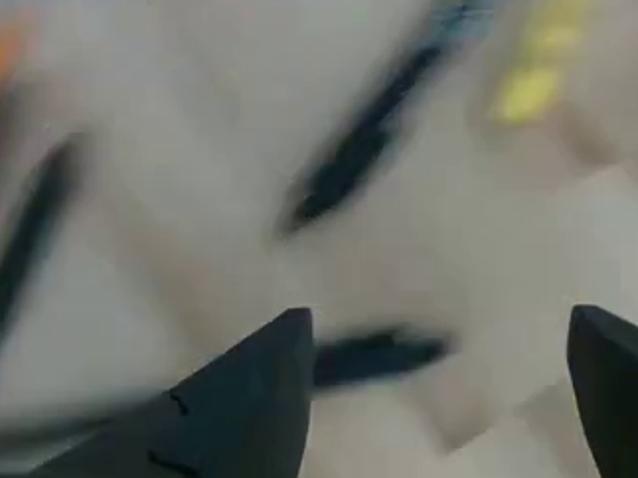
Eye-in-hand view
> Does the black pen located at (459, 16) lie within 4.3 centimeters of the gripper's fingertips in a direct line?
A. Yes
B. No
B. No
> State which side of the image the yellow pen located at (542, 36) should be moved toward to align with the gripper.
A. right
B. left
B. left
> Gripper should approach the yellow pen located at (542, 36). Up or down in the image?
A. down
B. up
B. up
